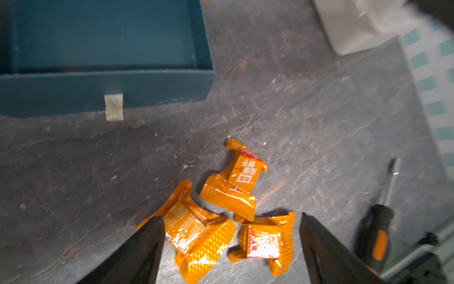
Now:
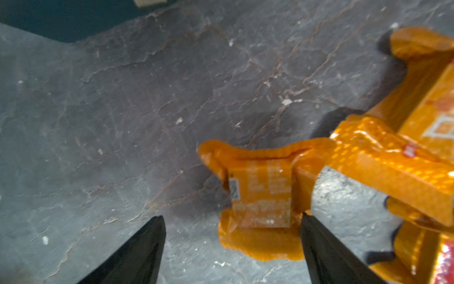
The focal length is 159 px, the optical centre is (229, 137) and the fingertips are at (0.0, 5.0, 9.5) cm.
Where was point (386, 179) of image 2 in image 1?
[229, 203]
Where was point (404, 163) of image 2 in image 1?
[235, 195]
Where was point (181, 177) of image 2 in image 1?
[108, 219]
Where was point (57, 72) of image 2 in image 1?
out of view
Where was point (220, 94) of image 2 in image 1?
[146, 161]
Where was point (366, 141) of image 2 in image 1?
[219, 185]
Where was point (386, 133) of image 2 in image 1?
[226, 181]
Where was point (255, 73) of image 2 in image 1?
[168, 151]
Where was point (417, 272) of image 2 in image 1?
[245, 249]
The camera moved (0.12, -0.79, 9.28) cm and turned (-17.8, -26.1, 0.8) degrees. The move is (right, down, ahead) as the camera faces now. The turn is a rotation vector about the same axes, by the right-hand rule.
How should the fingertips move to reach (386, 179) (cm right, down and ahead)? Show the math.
Same point in image 1: (229, 203)
Lens distortion: small
Corrected for the turn = (229, 203) rotated by (17.8, 26.1, -0.8) degrees = (305, 153)
Disparity in x = 305 − 386 = -81 px
Pixels from centre = 305 − 229 = 76 px
Depth = (focal length × move right − pixels from centre × move ahead) / disparity = (159 × 0.12 − 76 × 9.28) / (-81) = (19.08 − 705.28) / (-81) = -686.2 / (-81) = 8.5 cm
Right of the camera = (x − centre x) × depth / focal length = (386 − 229) × 8.5 / 159 = 8.4 cm
Down from the camera = (y − centre y) × depth / focal length = (179 − 137) × 8.5 / 159 = 2.2 cm
From the fingertips = (right, down, depth) − fingertips = (8.4, 2.2, 8.5) − (0.0, 5.0, 9.5) = (8.4, -2.8, -1.0) cm
Would the fingertips close on that exact spot? no
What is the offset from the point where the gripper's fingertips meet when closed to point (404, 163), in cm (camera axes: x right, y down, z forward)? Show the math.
Same point in image 1: (235, 195)
Lens distortion: small
Corrected for the turn = (235, 195) rotated by (17.8, 26.1, -0.8) degrees = (312, 146)
Disparity in x = 312 − 404 = -92 px
Pixels from centre = 312 − 229 = 83 px
Depth = (focal length × move right − pixels from centre × move ahead) / disparity = (159 × 0.12 − 83 × 9.28) / (-92) = (19.08 − 770.24) / (-92) = -751.16 / (-92) = 8.2 cm
Right of the camera ≈ 9.1 cm
Down from the camera ≈ 1.2 cm
From the fingertips = (right, down, depth) − fingertips = (9.1, 1.2, 8.2) − (0.0, 5.0, 9.5) = (9.1, -3.8, -1.3) cm
Would the fingertips close on that exact spot? no
